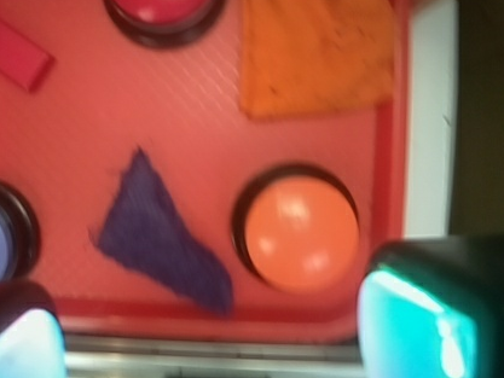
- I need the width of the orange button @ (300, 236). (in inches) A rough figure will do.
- about 3 inches
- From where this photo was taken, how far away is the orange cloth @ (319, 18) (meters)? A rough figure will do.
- about 0.25 meters
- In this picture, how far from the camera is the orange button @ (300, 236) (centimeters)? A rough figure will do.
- about 24 centimeters
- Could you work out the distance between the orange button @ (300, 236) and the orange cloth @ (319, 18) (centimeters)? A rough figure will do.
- about 14 centimeters
